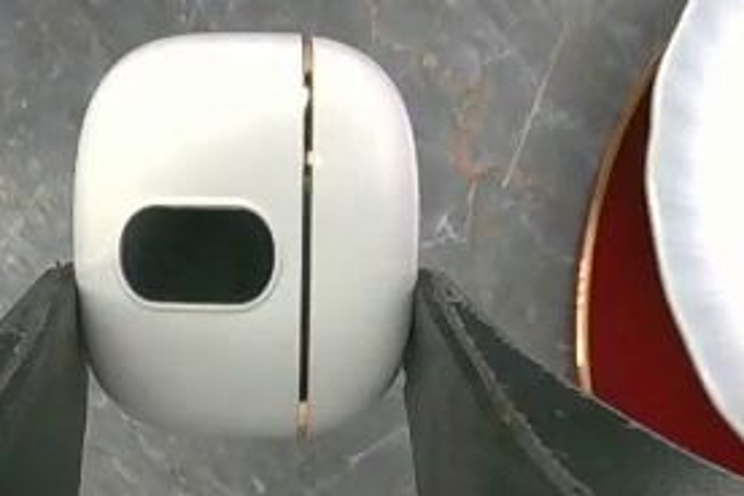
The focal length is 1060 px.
From the image, the width of the white charging case at (246, 165) is estimated at 1.7 inches.
The white charging case at (246, 165) appears at a camera distance of 5.0 inches.
